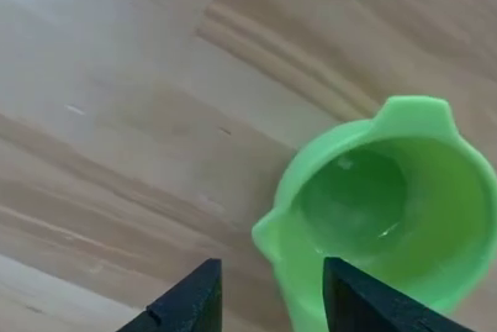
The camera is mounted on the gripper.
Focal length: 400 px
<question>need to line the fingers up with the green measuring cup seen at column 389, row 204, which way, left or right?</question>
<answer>I'm going with right.</answer>
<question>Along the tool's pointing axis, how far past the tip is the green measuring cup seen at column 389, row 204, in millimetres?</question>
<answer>The green measuring cup seen at column 389, row 204: 41 mm.</answer>
